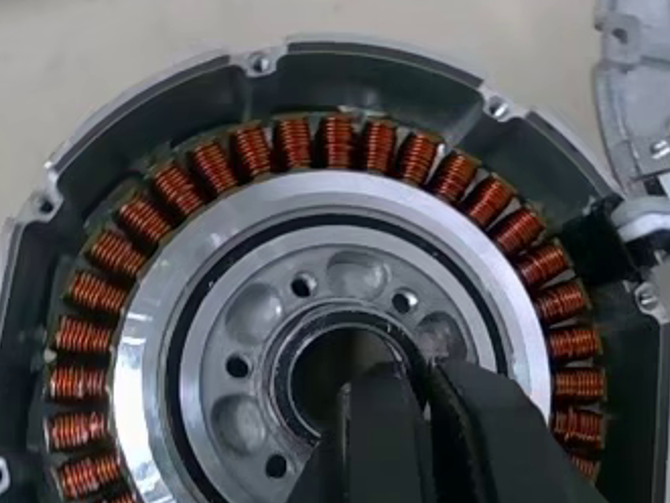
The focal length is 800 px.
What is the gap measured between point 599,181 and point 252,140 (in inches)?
1.91

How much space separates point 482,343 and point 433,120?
33 mm

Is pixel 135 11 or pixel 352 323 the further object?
pixel 135 11

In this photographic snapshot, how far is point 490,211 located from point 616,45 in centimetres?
2.9

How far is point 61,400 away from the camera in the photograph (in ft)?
0.331

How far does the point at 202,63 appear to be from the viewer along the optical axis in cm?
10.5

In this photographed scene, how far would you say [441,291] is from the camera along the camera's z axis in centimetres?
11.0

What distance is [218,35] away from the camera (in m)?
0.137

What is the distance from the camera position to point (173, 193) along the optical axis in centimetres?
10.8

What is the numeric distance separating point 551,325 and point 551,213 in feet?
0.056

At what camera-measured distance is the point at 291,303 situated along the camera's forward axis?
0.105 m

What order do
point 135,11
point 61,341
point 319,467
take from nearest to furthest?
point 319,467 < point 61,341 < point 135,11

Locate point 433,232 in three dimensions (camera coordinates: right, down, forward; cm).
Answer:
(1.4, -0.3, 11.2)

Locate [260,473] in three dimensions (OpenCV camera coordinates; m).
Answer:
(-0.009, 0.028, 0.100)

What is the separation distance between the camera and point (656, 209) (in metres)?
0.110

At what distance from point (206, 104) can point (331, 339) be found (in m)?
0.037

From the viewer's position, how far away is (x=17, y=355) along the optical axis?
0.322ft

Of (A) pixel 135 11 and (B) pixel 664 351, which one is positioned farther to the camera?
(A) pixel 135 11

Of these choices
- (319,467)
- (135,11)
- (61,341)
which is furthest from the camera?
(135,11)

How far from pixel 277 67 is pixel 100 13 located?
0.137 feet

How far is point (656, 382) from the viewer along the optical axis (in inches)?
4.26

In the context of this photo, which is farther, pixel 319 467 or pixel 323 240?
pixel 323 240

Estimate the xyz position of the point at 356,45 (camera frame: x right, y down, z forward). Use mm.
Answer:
(3, -28, 110)
